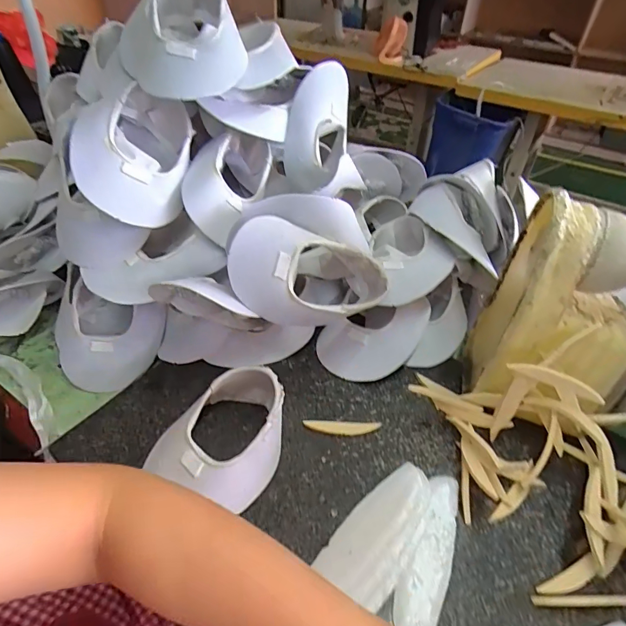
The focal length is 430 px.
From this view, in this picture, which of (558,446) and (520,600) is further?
(558,446)

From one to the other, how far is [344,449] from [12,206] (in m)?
0.520

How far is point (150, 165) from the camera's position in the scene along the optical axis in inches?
17.20

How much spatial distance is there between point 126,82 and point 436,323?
17.62 inches

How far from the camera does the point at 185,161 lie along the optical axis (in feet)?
1.512

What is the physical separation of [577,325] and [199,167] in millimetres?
398

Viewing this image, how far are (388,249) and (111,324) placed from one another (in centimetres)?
34.5

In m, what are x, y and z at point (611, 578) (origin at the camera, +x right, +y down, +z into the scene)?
(0.233, 0.207, 0.334)

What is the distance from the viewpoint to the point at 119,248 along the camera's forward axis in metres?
0.436

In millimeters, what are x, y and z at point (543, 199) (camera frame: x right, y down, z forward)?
(214, -105, 396)

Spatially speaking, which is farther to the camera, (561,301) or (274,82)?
(274,82)

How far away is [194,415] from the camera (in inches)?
15.56

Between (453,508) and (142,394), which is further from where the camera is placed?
(142,394)

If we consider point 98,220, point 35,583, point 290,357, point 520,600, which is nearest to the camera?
point 35,583

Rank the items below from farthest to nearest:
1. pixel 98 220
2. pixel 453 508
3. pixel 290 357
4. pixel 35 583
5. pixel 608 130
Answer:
1. pixel 608 130
2. pixel 290 357
3. pixel 98 220
4. pixel 453 508
5. pixel 35 583

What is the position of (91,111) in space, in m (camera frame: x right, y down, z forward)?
(-0.225, -0.206, 0.435)

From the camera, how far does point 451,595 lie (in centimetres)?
31.9

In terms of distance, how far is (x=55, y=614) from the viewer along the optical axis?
391 millimetres

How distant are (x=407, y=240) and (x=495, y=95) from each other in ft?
4.372

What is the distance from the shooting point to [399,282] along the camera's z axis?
46.3 cm

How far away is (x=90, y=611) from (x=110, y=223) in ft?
1.212

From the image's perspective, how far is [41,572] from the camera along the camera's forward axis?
23.1 centimetres

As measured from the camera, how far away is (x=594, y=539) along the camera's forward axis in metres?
0.326
